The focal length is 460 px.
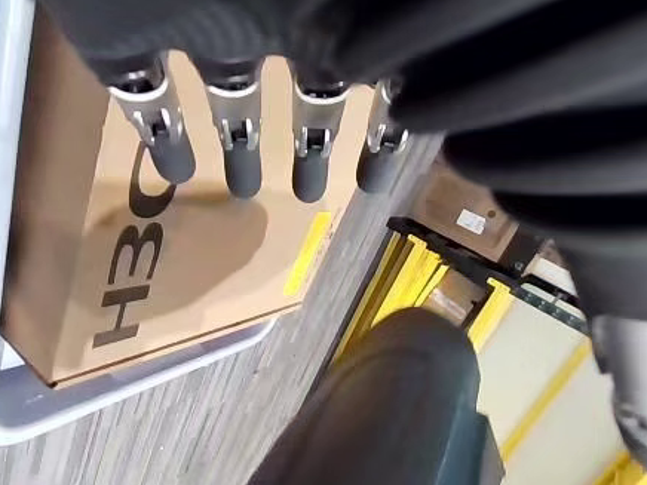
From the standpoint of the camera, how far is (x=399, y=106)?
0.246 feet

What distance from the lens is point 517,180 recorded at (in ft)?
0.243

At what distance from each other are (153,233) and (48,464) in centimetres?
114.4

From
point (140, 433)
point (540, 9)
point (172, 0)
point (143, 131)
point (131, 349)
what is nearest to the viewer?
point (540, 9)

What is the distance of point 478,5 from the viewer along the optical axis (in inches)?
2.13

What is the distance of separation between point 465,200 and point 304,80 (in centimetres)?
197.8

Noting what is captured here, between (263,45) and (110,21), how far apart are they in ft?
0.082

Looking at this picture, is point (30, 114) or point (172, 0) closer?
point (172, 0)

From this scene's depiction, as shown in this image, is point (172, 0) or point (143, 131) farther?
point (143, 131)

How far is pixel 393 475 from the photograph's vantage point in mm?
155

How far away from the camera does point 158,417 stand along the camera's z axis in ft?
4.497

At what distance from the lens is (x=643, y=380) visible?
3.51 inches

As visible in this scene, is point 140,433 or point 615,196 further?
point 140,433

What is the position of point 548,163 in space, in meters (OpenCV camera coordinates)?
(0.031, -0.011, 0.069)

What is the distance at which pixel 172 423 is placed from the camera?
1.445 m

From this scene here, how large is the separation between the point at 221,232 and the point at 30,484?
45.93 inches

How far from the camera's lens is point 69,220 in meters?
0.272

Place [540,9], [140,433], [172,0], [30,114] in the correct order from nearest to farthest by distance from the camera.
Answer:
[540,9] < [172,0] < [30,114] < [140,433]

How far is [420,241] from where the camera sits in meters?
2.000

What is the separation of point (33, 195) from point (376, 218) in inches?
62.42

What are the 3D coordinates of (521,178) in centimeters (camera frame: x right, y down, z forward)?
(3.0, -0.9, 7.3)

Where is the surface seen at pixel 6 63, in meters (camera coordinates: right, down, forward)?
(-0.169, -0.095, 0.250)

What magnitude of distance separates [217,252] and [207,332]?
9.0cm
